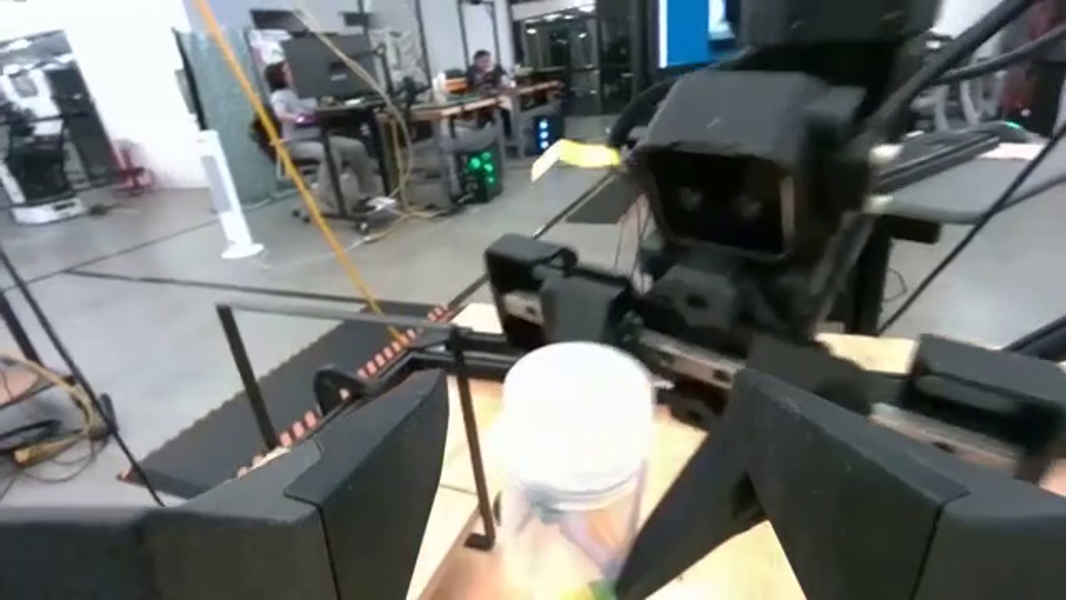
The photo places the white cap at pixel 578,389 at a depth of 4in.
